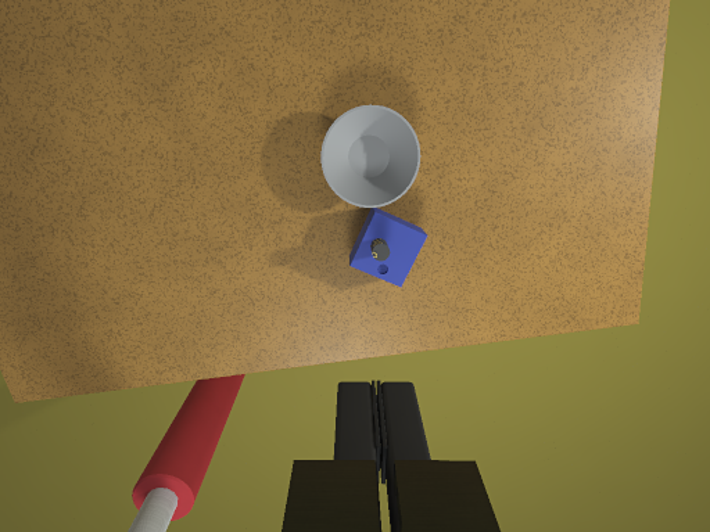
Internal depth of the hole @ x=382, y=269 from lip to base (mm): 5
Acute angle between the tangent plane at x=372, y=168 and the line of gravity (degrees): 89
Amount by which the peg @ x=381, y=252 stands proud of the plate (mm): 26
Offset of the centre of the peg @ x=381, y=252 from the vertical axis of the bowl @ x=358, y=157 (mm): 100
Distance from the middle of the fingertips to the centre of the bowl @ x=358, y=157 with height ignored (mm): 78
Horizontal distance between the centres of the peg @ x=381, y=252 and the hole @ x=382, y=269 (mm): 29
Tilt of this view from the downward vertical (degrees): 18
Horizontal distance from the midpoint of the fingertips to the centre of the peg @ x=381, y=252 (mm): 39
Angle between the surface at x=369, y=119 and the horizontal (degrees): 50
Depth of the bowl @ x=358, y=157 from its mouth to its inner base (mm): 33
